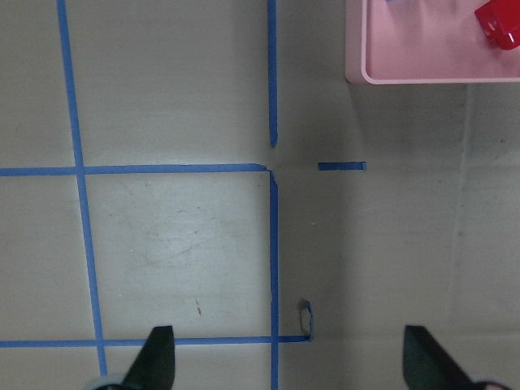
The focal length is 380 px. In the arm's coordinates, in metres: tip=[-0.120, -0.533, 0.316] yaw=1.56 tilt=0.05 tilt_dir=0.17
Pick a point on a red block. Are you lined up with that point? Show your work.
Red block: at (496, 23)
Going straight down, the gripper lands at: (271, 200)
Error right in the image ≈ 0.258 m
Error up in the image ≈ 0.203 m
Image right, in the arm's axes = (cos(yaw), sin(yaw)) = (cos(1.56), sin(1.56)) = (0.011, 1.000)
Image up, in the arm's axes = (-sin(yaw), cos(yaw)) = (-1.000, 0.011)
Move = error right × image right + error up × image up = 0.258 × (0.011, 1.000) + 0.203 × (-1.000, 0.011) = (-0.200, 0.260) m
Target = tip + move = (-0.120, -0.533) + (-0.200, 0.260) = (-0.320, -0.273) m
Length of the move = √((-0.200)² + 0.260²) = 0.328 m
Lined up (within 0.02 m)? 0.328 ≥ 0.02, so no
